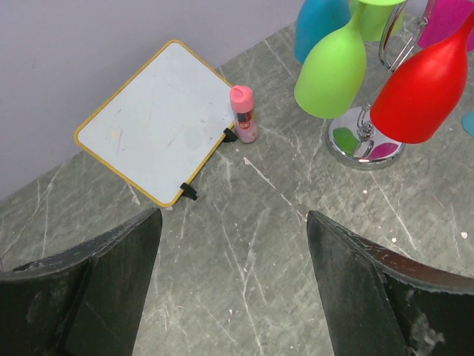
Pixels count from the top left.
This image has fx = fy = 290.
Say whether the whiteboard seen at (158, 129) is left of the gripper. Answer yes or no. yes
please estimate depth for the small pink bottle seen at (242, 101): Maybe 19.9 inches.
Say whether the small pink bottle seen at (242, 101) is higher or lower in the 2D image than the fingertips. In the 2D image, the small pink bottle seen at (242, 101) appears higher than the fingertips.
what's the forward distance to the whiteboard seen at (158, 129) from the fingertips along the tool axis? Roughly 13.7 inches ahead of the tips.
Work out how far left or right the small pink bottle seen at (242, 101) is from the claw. Roughly 0.2 inches right for the small pink bottle seen at (242, 101).
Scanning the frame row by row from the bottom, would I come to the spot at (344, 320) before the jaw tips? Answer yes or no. Yes.
